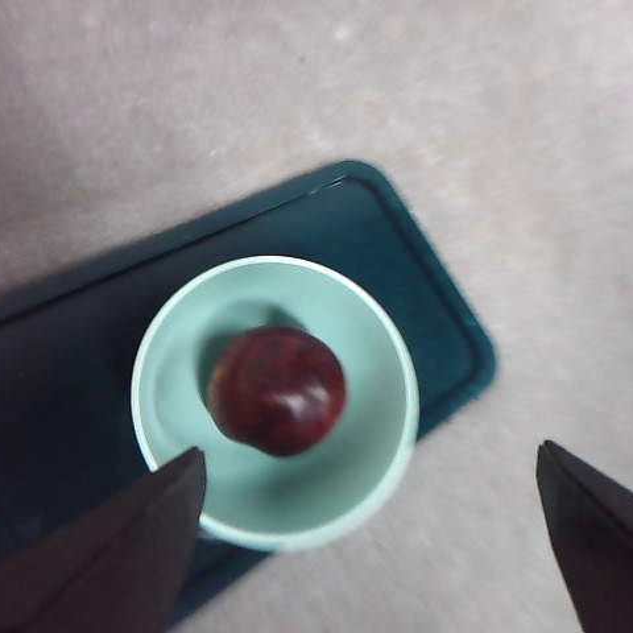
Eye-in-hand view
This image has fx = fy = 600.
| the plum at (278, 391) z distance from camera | 25.9 cm |
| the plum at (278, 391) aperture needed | 6.1 cm |
